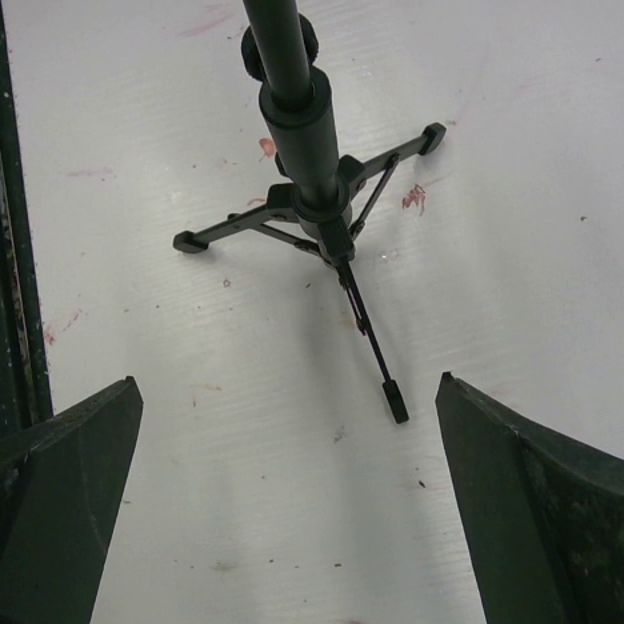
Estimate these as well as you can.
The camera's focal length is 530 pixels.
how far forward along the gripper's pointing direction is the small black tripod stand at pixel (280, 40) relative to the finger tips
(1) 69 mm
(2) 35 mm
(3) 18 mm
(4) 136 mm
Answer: 2
